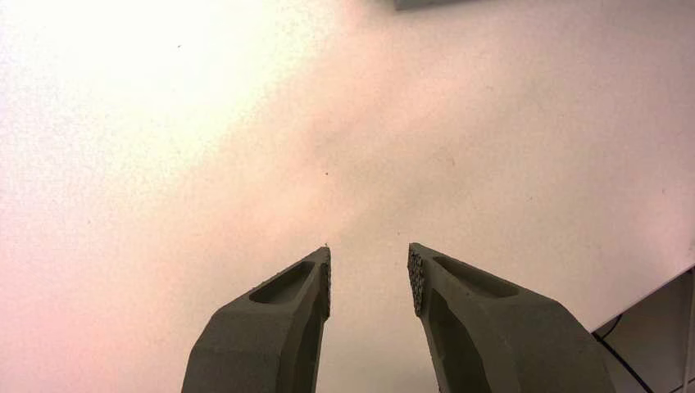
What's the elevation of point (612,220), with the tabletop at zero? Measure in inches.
0.0 inches

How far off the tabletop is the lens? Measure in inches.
11.8 inches

